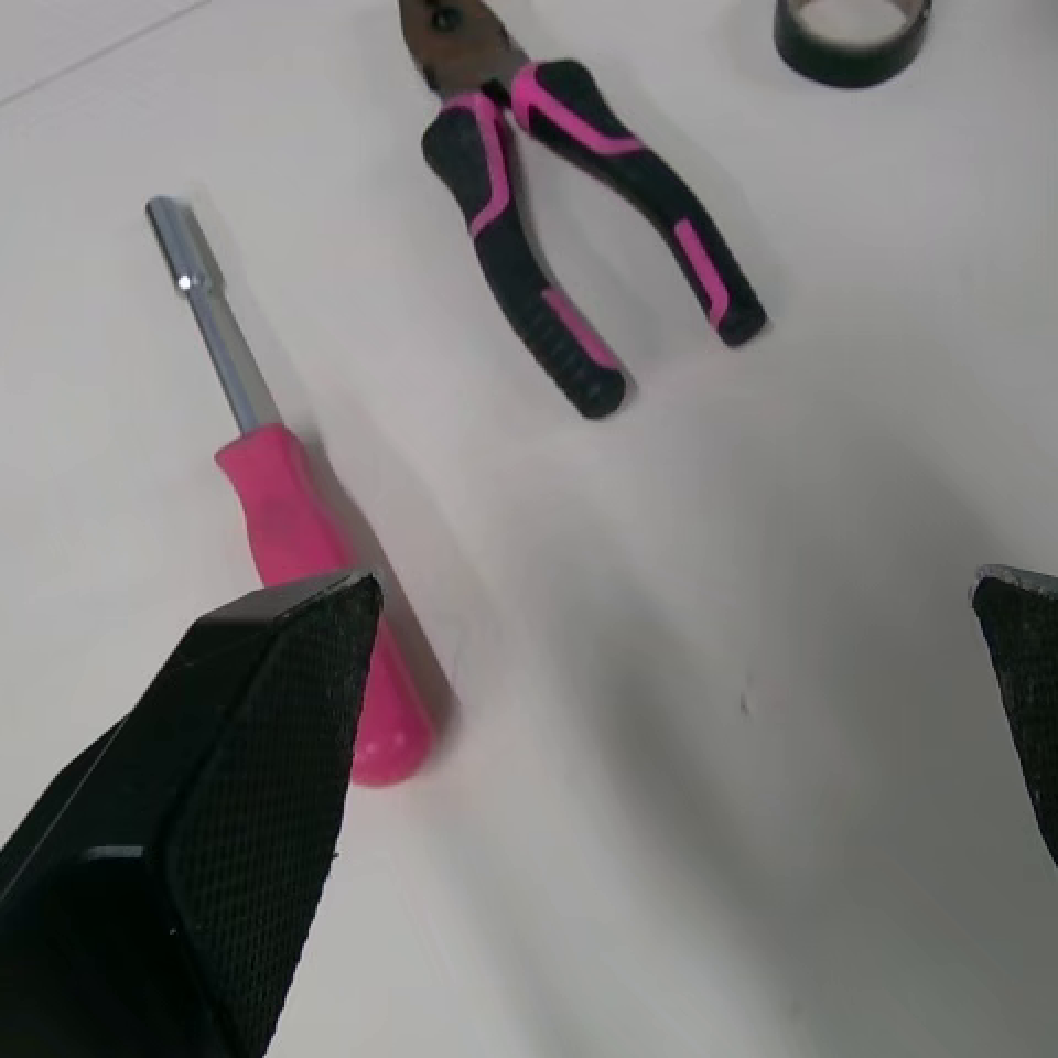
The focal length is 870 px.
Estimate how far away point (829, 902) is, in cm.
16.0
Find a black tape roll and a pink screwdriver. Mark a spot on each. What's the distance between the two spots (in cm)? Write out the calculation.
Black tape roll: pixel (843, 65), depth ≈ 22.8 cm
Pink screwdriver: pixel (298, 538), depth ≈ 18.5 cm
Difference across the image ≈ 18.1 cm
Depth difference = 22.8 - 18.5 = 4.3 cm
Straight-line distance = √(difference across the image² + depth difference²) = √(18.1² + 4.3²) = 18.6 cm
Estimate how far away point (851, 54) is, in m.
0.227
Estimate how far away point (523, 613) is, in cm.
19.0
